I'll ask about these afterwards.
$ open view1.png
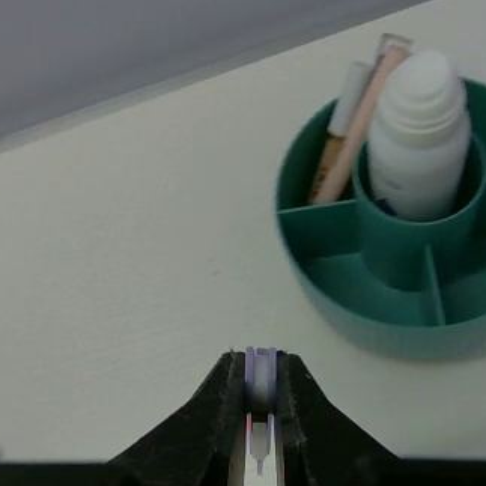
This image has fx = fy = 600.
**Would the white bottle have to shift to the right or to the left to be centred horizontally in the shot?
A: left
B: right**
A

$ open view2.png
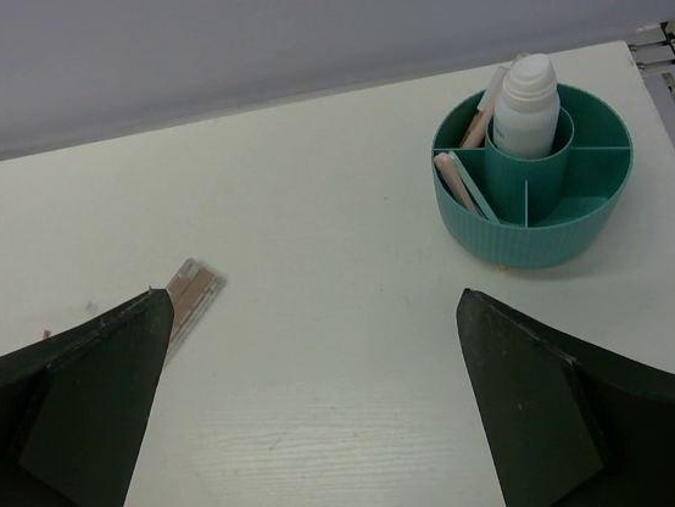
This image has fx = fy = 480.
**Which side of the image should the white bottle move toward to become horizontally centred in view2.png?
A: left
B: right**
A

